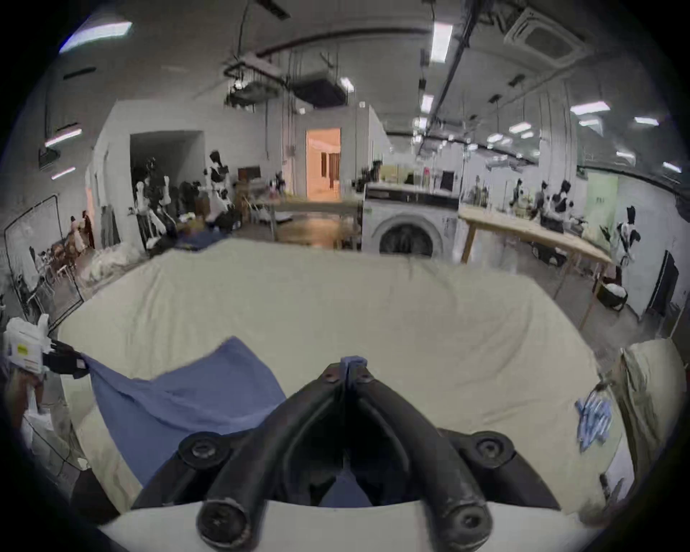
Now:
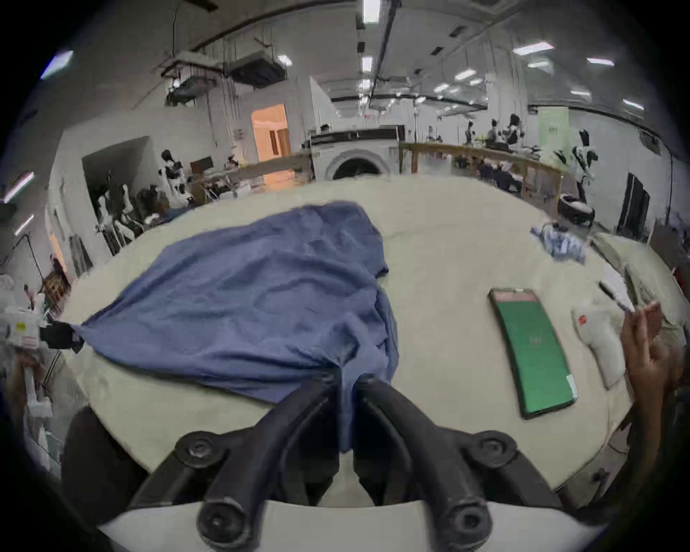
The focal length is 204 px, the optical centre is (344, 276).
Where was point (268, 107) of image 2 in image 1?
[325, 129]
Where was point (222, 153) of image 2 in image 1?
[271, 167]
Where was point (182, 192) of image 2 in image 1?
[224, 198]
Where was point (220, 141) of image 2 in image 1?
[272, 153]
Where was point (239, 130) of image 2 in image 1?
[292, 147]
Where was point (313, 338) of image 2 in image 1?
out of view
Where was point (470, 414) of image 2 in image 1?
out of view
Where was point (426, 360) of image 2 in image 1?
out of view
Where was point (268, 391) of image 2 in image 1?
out of view
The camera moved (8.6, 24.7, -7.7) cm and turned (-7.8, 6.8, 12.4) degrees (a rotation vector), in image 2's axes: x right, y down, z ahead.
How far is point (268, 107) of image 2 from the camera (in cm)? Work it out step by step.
In image 1: (325, 129)
Lens distortion: too large to triangulate
Estimated depth ~ 451.8 cm
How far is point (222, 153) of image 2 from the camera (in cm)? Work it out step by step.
In image 1: (271, 167)
Lens distortion: too large to triangulate
Estimated depth ~ 455.6 cm
